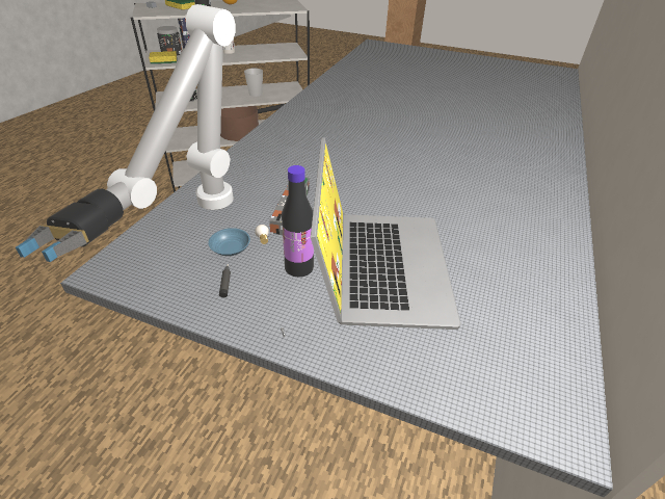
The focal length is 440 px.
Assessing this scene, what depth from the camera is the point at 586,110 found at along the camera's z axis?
58.45 inches

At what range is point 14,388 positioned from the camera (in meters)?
1.491

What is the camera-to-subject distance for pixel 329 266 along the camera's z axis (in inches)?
29.26

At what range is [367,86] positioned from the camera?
1.694m

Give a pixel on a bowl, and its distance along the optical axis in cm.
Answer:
(229,241), 95.7 cm

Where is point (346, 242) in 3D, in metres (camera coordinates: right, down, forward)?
(0.031, -0.015, 0.953)

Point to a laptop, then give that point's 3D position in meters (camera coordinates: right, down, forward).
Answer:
(379,263), at (0.098, 0.029, 0.903)

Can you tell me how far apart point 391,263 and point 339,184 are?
337 millimetres

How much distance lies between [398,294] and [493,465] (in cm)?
84.6

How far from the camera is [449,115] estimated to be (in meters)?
1.507

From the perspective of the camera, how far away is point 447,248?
96.5 centimetres

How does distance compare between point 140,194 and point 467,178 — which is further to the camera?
point 467,178

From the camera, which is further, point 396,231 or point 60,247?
point 396,231

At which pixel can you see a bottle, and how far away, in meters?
(297, 226), 0.800 meters

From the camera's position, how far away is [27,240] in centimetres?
74.1

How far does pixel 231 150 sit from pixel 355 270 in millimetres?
621

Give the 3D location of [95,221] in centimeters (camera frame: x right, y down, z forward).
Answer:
(-42.7, -5.0, 78.5)

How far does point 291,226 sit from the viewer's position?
31.56 inches

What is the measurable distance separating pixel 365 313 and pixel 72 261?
1.710m

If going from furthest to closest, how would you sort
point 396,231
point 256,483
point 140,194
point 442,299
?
point 256,483
point 396,231
point 140,194
point 442,299
